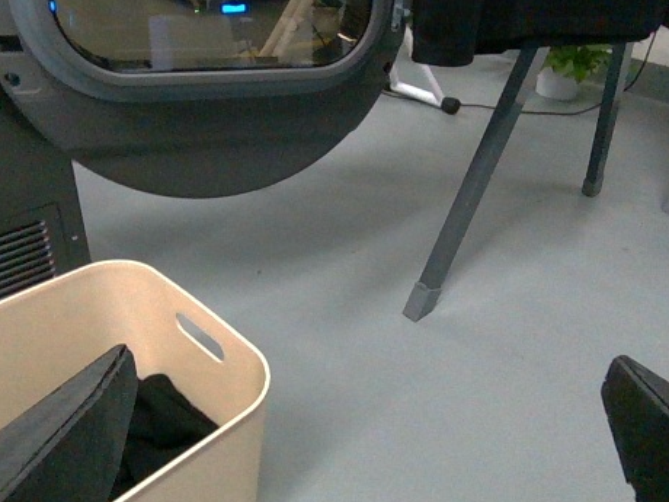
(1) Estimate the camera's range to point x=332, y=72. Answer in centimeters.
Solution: 73.8
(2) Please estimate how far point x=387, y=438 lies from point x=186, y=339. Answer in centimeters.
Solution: 31.1
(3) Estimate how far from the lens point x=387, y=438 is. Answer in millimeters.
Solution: 724
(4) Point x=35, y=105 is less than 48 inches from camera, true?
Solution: yes
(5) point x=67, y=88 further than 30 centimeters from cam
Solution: yes
